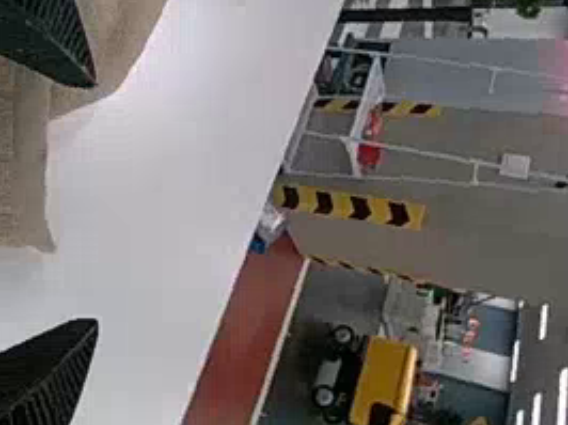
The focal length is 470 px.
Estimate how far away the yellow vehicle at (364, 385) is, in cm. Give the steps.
Physical span ≈ 70.9 cm
Opposite edges: (354, 424), (378, 337)
Span in pixels = sqrt((378 - 354)^2 + (424 - 337)^2) = 90 px
Depth = focal length * physical span / span in pixels = 470 * 70.9 / 90 = 370.3 cm
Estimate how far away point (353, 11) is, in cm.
224.5
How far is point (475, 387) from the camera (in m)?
12.532
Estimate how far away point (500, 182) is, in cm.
216.3
